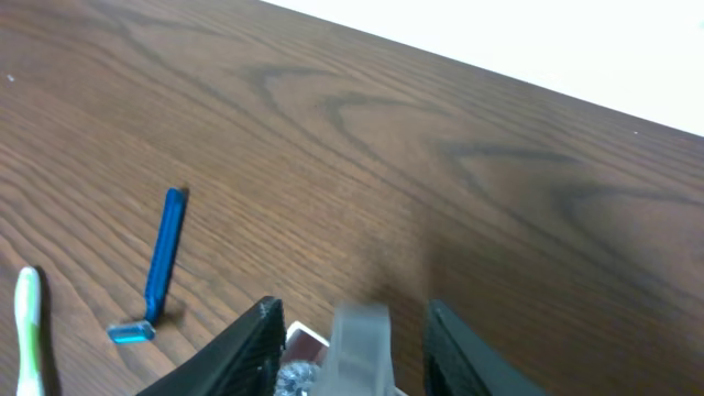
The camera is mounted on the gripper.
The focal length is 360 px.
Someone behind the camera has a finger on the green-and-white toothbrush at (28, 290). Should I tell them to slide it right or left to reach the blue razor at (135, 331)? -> Right
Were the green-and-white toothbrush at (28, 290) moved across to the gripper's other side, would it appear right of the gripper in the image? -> Yes
